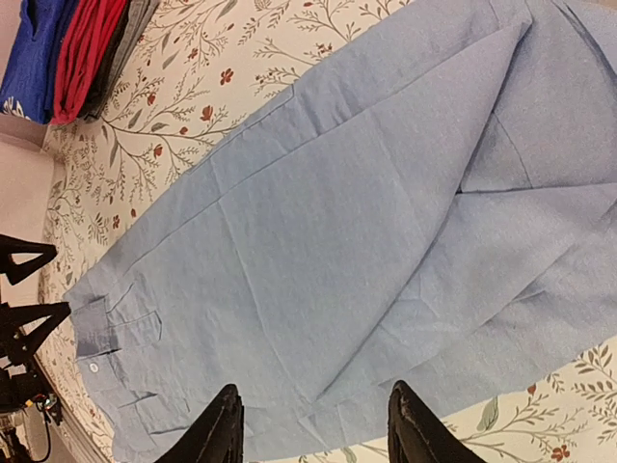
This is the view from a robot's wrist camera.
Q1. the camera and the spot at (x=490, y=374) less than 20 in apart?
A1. Yes.

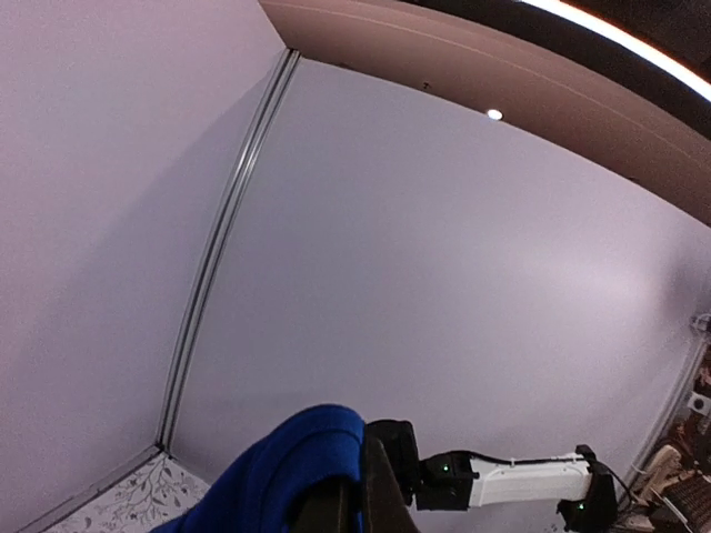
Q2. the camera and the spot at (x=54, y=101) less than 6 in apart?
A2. No.

